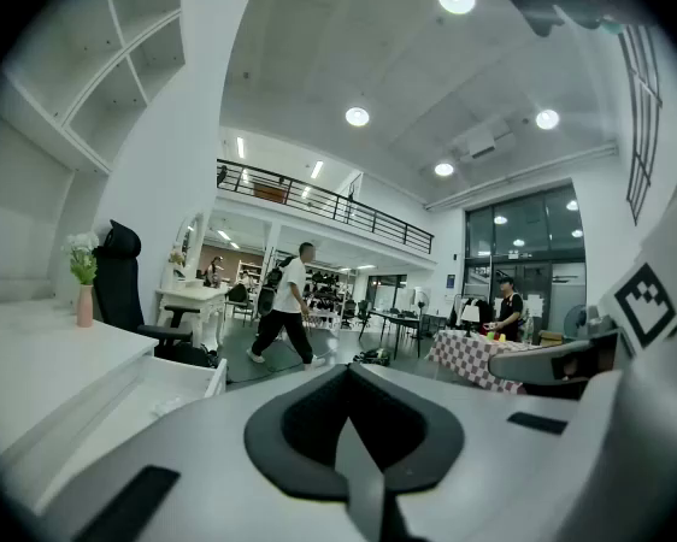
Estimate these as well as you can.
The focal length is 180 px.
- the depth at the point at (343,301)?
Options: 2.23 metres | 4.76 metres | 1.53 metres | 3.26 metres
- 4.76 metres
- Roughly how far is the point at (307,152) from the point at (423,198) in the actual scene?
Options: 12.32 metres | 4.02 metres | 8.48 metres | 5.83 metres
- 4.02 metres
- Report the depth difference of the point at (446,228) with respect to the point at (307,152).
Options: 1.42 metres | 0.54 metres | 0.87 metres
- 0.87 metres
